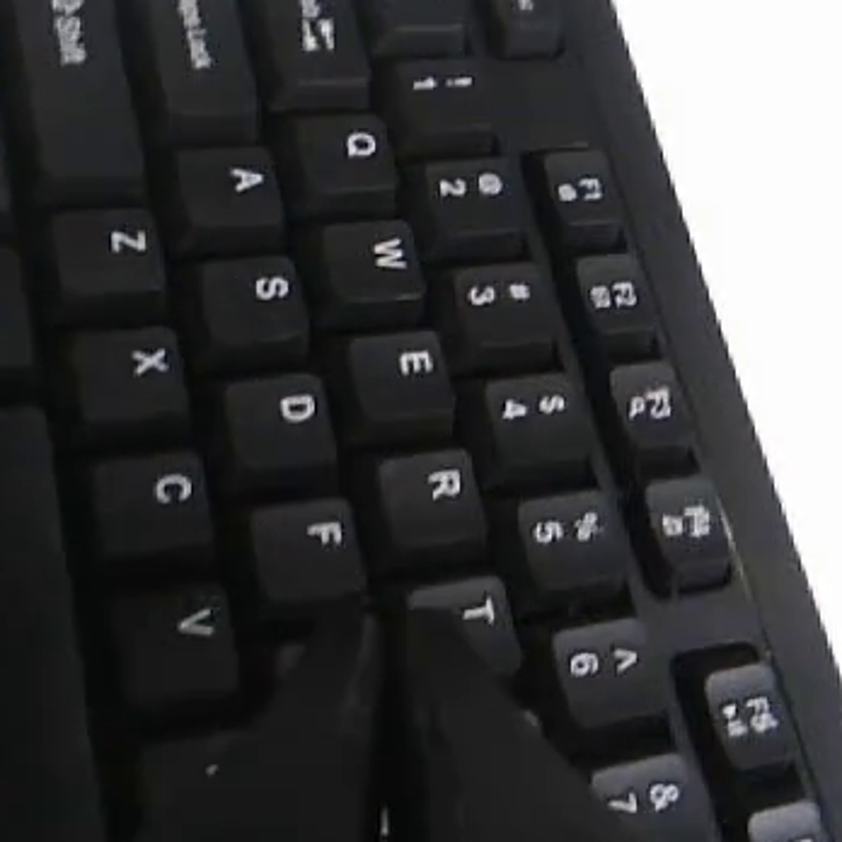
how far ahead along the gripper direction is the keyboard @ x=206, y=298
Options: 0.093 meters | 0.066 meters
0.066 meters
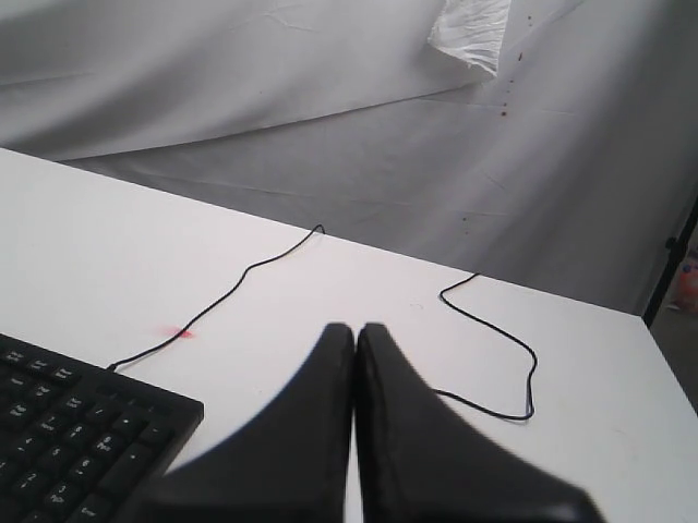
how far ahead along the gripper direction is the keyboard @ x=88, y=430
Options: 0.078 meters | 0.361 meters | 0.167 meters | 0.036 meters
0.167 meters
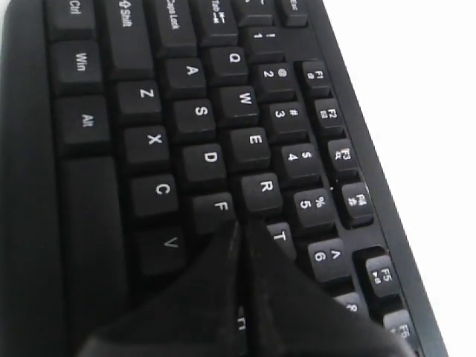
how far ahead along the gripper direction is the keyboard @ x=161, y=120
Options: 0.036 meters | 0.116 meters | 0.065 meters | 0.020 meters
0.036 meters
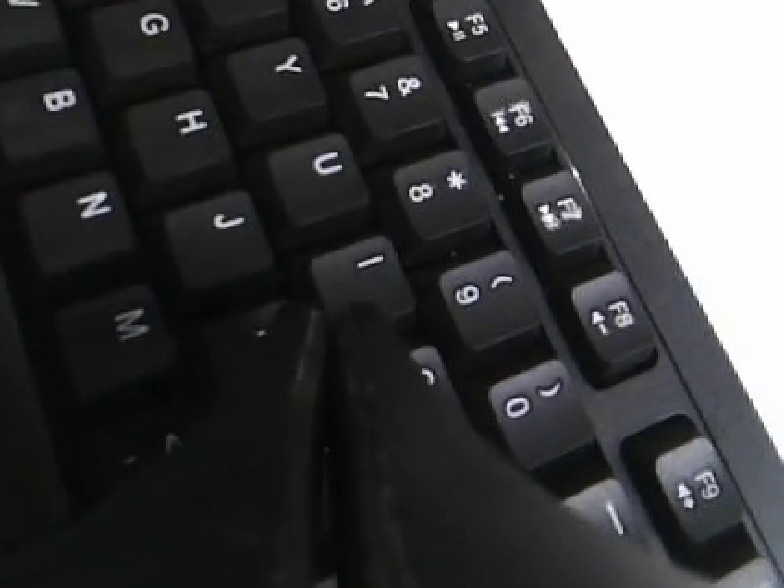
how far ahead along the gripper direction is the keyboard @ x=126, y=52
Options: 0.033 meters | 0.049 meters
0.049 meters
